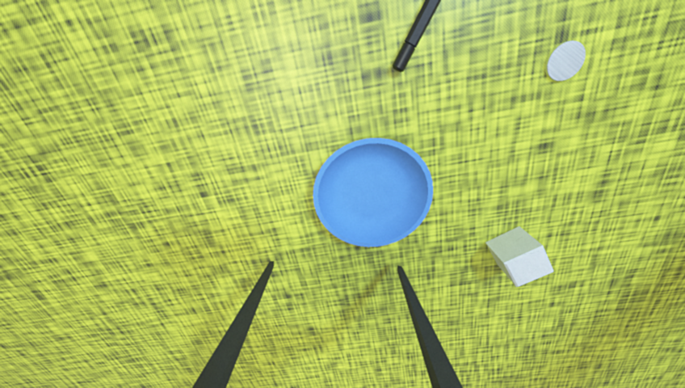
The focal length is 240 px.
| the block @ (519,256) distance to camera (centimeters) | 16 |
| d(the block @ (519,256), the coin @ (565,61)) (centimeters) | 12 |
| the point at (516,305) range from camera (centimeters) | 21 |
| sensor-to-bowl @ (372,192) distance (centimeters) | 17 |
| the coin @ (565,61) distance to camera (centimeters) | 13 |
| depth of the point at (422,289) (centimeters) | 21 |
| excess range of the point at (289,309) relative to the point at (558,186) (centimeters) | 5 |
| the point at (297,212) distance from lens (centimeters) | 18 |
